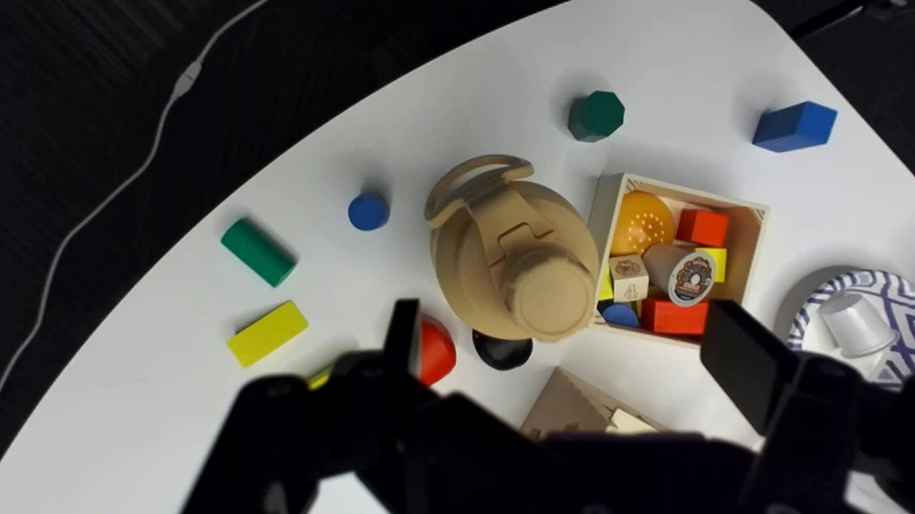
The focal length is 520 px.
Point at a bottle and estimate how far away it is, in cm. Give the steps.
Location: (457, 260)
Edges: (435, 268), (590, 232)
Size in the image = √((590 − 435)² + (268 − 232)²) = 159 px
Physical size ≈ 8.4 cm
Depth = focal length × physical size / size in the image = 520 × 8.4 / 159 = 27.5 cm
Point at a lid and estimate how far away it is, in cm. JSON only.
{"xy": [555, 295], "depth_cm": 23.0}
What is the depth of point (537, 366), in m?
0.505
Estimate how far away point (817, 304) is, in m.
0.479
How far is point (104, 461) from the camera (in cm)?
48.6
